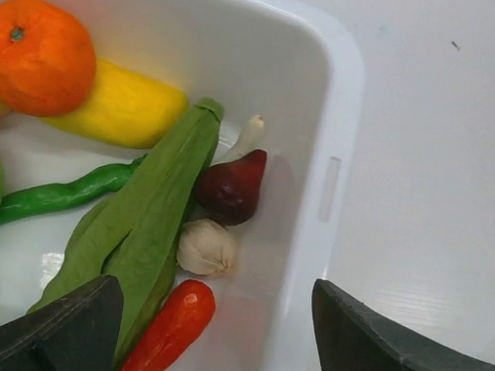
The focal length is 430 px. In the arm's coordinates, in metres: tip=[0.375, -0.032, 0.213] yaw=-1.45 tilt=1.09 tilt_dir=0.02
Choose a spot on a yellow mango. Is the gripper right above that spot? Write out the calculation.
Yellow mango: pixel (129, 112)
Spot straight below the gripper: (182, 303)
Offset right in the image ≈ -0.044 m
Offset up in the image ≈ 0.141 m
Image right, in the arm's axes = (cos(yaw), sin(yaw)) = (cos(-1.45), sin(-1.45)) = (0.121, -0.993)
Image up, in the arm's axes = (-sin(yaw), cos(yaw)) = (0.993, 0.121)
Move = offset right · image right + offset up · image up = -0.044 · (0.121, -0.993) + 0.141 · (0.993, 0.121) = (0.135, 0.061) m
Goal = tip + move = (0.375, -0.032) + (0.135, 0.061) = (0.510, 0.029) m
Length of the move = √(0.135² + 0.061²) = 0.148 m
Lined up (within 0.02 m)? 0.148 ≥ 0.02, so no
